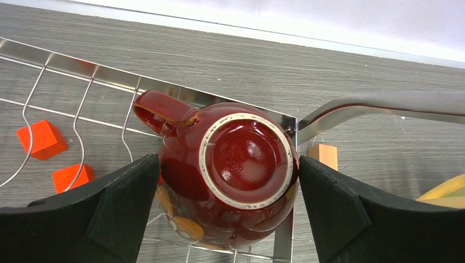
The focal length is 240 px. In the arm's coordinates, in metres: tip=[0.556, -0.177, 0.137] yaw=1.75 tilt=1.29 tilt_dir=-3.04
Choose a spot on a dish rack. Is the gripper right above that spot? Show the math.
Dish rack: pixel (28, 56)
Going straight down, the gripper lands at: (228, 161)
Error right in the image: about -0.158 m
Error up in the image: about 0.092 m
Image right, in the arm's axes = (cos(yaw), sin(yaw)) = (cos(1.75), sin(1.75)) = (-0.178, 0.984)
Image up, in the arm's axes = (-sin(yaw), cos(yaw)) = (-0.984, -0.178)
Move = error right * image right + error up * image up = -0.158 * (-0.178, 0.984) + 0.092 * (-0.984, -0.178) = (-0.062, -0.172) m
Target = tip + move = (0.556, -0.177) + (-0.062, -0.172) = (0.494, -0.349) m
Distance to move = sqrt((-0.062)^2 + (-0.172)^2) = 0.183 m
Lined up (within 0.02 m)? 0.183 >= 0.02, so no
